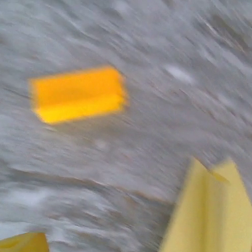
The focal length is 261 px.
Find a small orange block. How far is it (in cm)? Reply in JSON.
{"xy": [77, 93], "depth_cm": 23.6}
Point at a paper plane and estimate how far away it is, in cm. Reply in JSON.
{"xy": [211, 234], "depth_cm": 22.9}
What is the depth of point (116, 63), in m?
0.283
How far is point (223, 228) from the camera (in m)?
0.229
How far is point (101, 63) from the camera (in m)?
0.282
